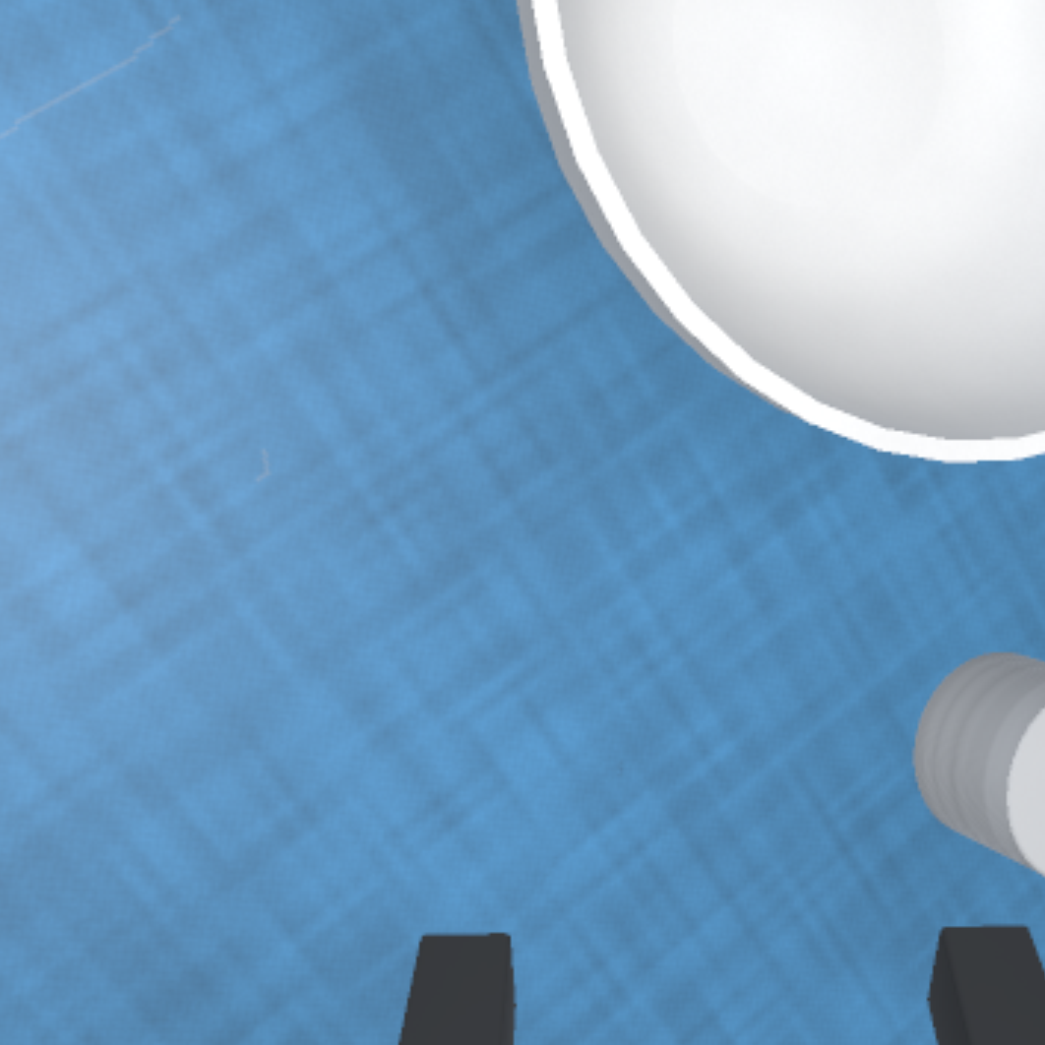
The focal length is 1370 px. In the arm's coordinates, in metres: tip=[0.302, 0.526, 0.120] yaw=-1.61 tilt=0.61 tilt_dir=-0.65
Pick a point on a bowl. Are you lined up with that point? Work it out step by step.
Bowl: at (940, 98)
Where the gripper would land if it went straight down: (479, 750)
Gap right in the image ≈ 0.082 m
Gap up in the image ≈ 0.107 m
Image right, in the arm's axes = (cos(yaw), sin(yaw)) = (cos(-1.61), sin(-1.61)) = (-0.039, -0.999)
Image up, in the arm's axes = (-sin(yaw), cos(yaw)) = (0.999, -0.039)
Move = gap right × image right + gap up × image up = 0.082 × (-0.039, -0.999) + 0.107 × (0.999, -0.039) = (0.104, -0.086) m
Target = tip + move = (0.302, 0.526) + (0.104, -0.086) = (0.406, 0.440) m
Length of the move = √(0.104² + (-0.086)²) = 0.135 m
Lined up (within 0.02 m)? 0.135 ≥ 0.02, so no
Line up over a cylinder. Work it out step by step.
Cylinder: at (1043, 766)
Where the gripper would land if it went straight down: (479, 750)
Gap right in the image ≈ 0.088 m
Gap up in the image ≈ -0.006 m
Image right, in the arm's axes = (cos(yaw), sin(yaw)) = (cos(-1.61), sin(-1.61)) = (-0.039, -0.999)
Image up, in the arm's axes = (-sin(yaw), cos(yaw)) = (0.999, -0.039)
Move = gap right × image right + gap up × image up = 0.088 × (-0.039, -0.999) + (-0.006) × (0.999, -0.039) = (-0.009, -0.088) m
Target = tip + move = (0.302, 0.526) + (-0.009, -0.088) = (0.293, 0.438) m
Length of the move = √((-0.009)² + (-0.088)²) = 0.088 m
Already lined up (within 0.02 m)? 0.088 ≥ 0.02, so no
